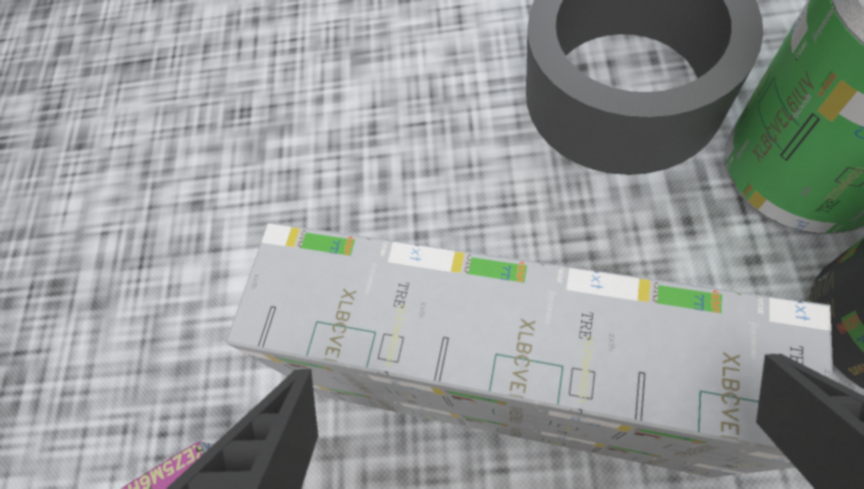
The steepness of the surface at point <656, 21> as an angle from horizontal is 90 degrees.
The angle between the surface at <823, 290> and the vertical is 0 degrees.
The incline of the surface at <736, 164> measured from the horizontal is 90 degrees.
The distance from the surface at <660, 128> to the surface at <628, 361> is 13.4 cm.
